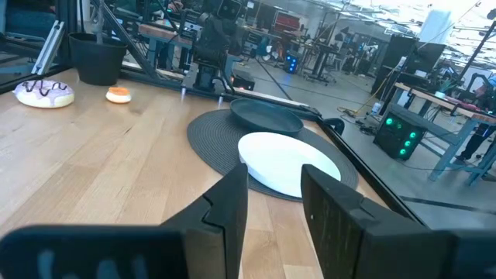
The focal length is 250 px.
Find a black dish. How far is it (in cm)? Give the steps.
Location: (262, 116)
Endpoints: (230, 108), (301, 129)
Apparent size = √((301 − 230)² + (129 − 108)²) = 74 px
Real size ≈ 18.7 cm
Distance = focal length × real size ÷ apparent size = 250 × 18.7 ÷ 74 = 63.2 cm
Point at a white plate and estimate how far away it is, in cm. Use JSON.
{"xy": [274, 154], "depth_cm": 50.3}
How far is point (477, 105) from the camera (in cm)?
313.6
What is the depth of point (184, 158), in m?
0.42
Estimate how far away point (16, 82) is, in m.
0.49
